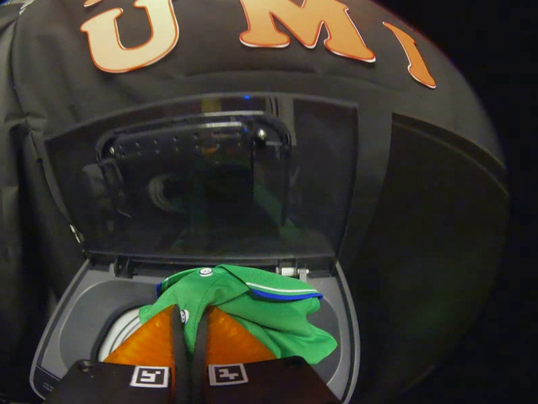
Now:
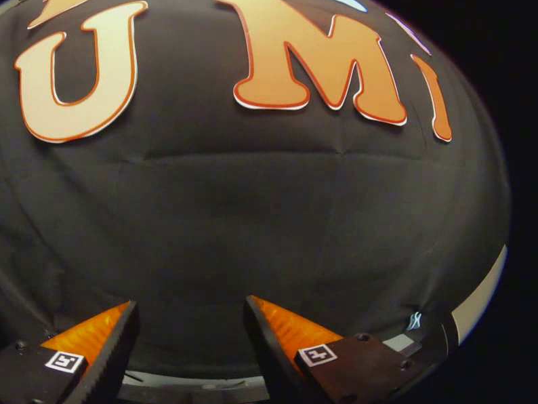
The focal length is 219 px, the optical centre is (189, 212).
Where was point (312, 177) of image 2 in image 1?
[299, 86]
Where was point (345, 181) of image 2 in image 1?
[326, 91]
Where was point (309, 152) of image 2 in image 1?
[294, 71]
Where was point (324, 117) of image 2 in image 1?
[303, 52]
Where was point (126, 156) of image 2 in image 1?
[174, 76]
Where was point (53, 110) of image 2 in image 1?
[119, 53]
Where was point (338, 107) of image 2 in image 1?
[312, 46]
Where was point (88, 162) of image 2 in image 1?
[146, 81]
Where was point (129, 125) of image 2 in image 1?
[175, 58]
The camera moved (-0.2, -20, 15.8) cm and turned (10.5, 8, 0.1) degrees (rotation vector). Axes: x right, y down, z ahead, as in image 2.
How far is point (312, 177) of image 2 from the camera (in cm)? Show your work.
Match in image 1: (299, 86)
Lens distortion: too large to triangulate
Estimated depth ~ 31.7 cm
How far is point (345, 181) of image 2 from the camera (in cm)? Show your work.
Match in image 1: (326, 91)
Lens distortion: too large to triangulate
Estimated depth ~ 31.0 cm
